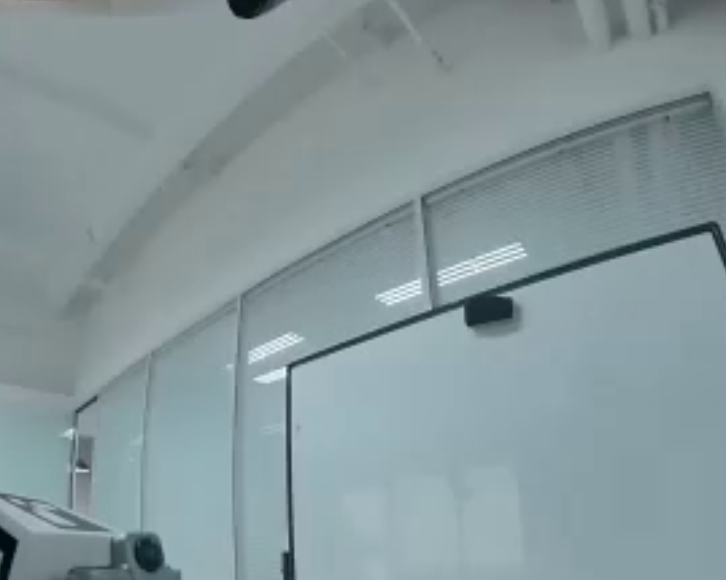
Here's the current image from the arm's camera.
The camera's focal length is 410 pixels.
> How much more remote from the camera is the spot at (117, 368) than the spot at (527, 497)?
2.38 metres
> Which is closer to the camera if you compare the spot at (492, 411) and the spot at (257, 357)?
the spot at (492, 411)
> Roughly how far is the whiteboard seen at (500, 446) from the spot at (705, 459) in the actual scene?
0.42 metres
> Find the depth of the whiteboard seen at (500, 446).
0.80 metres
